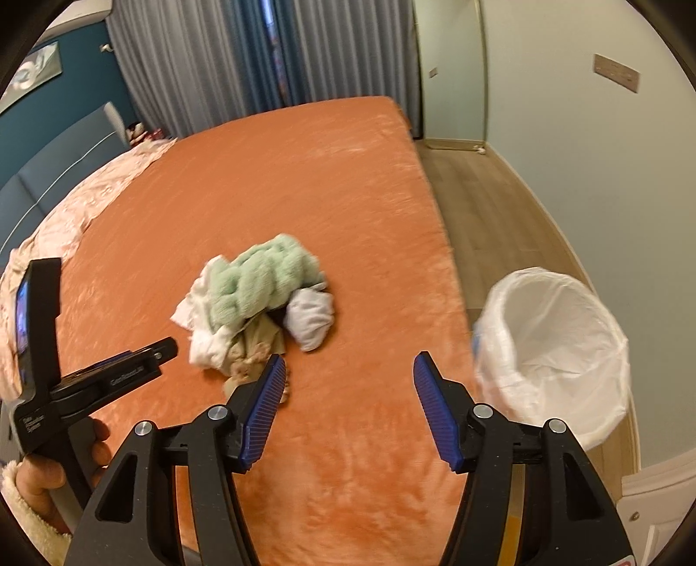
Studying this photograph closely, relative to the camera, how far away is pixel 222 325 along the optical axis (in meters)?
0.32

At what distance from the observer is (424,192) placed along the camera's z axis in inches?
21.54

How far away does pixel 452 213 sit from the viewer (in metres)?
1.23

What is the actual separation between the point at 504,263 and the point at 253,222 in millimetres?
986

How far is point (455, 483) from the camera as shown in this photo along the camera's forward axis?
0.21m

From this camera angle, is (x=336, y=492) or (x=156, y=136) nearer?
(x=336, y=492)

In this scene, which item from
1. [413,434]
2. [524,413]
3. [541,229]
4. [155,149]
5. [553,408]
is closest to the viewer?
[524,413]

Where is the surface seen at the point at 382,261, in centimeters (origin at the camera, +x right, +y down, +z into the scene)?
(5.1, -4.8, 41.3)

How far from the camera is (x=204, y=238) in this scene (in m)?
0.53

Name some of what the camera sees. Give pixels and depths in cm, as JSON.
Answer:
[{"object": "white bag", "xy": [553, 348], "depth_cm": 37.9}]

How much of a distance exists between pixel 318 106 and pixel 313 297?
1.25 metres

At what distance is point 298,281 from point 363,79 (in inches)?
73.50

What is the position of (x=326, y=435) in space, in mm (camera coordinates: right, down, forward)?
(-25, 154, 264)

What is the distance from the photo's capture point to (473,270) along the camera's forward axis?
1.01 meters

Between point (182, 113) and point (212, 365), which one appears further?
point (182, 113)

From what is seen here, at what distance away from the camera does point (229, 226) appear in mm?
541

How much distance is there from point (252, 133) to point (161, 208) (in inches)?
21.45

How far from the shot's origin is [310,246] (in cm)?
45.6
